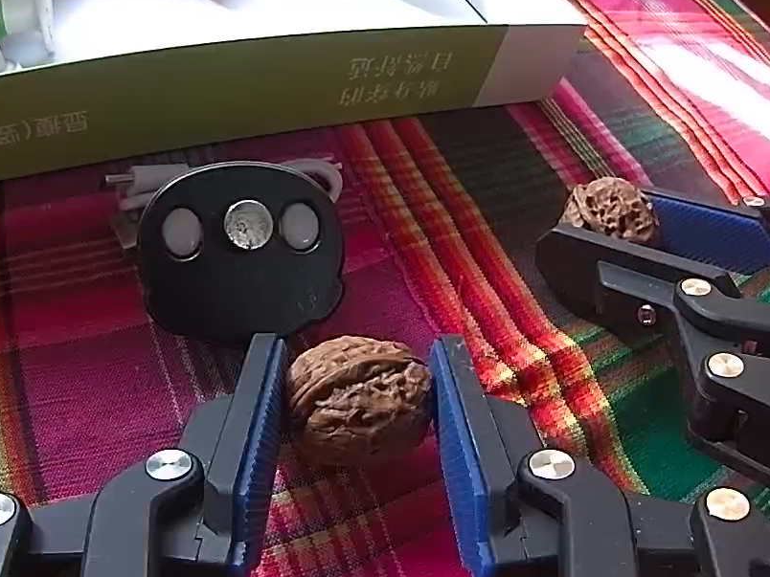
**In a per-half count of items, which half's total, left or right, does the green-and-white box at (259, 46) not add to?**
Right.

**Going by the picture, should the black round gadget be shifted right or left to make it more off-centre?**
Left.

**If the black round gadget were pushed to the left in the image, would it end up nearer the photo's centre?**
No.

